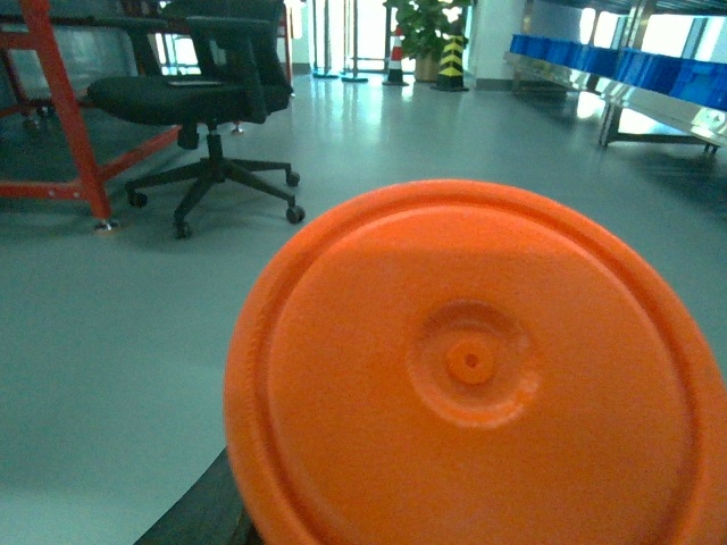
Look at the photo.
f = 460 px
Of the capacitor located at <477, 376> and the surface at <241, 64>, the lower depth value goes to the capacitor located at <477, 376>.
The distance from the camera to the surface at <678, 81> comes out to 1798 mm.
From where the picture was taken, the surface at <240, 25> is about 1224 mm away.
Looking at the surface at <211, 139> and the surface at <507, 355>, the one further back is the surface at <211, 139>.
The estimated depth of the surface at <660, 284> from the camera is 65 mm.
The surface at <683, 341> lies at roughly 64 mm from the camera.
In the real scene, the surface at <678, 81> and the capacitor located at <477, 376> are separated by 2263 mm, point to point.
The straight-line distance between the surface at <241, 64> and the surface at <211, 139> is 371 mm.
